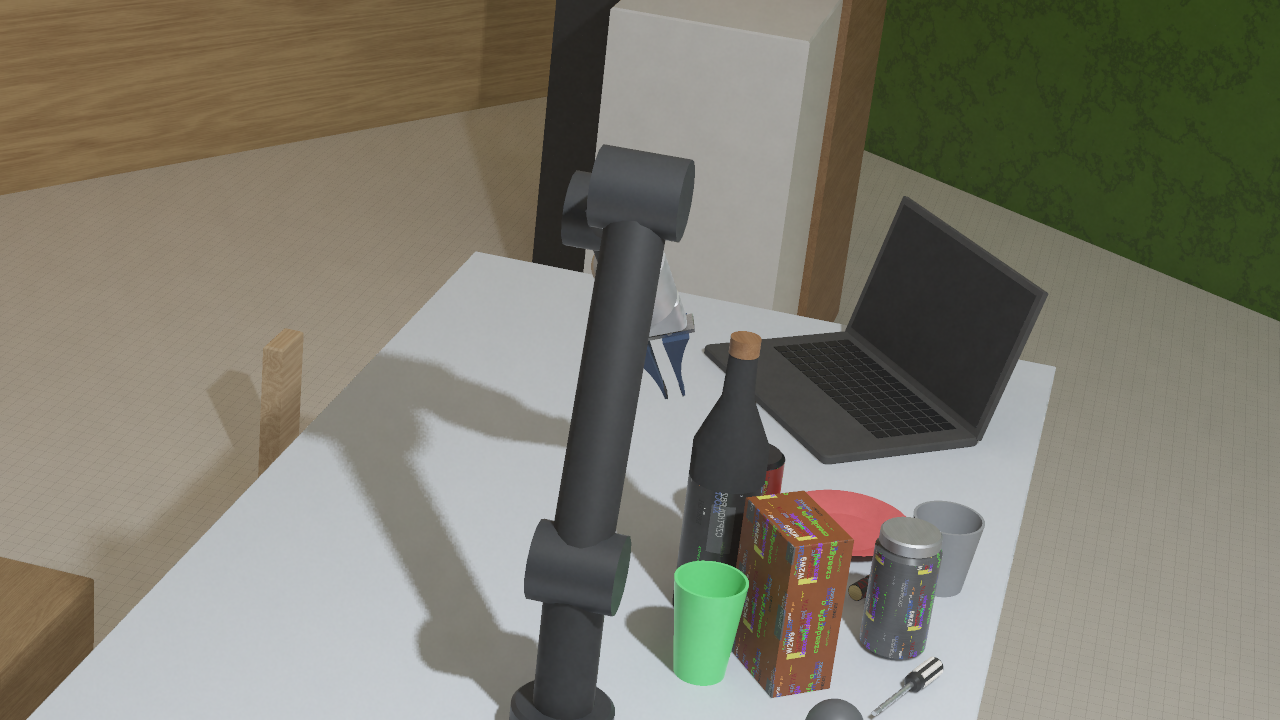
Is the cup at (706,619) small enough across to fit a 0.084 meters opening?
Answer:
Yes
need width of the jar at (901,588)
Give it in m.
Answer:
0.07
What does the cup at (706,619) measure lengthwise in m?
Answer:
0.12
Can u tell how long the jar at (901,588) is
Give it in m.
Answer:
0.14
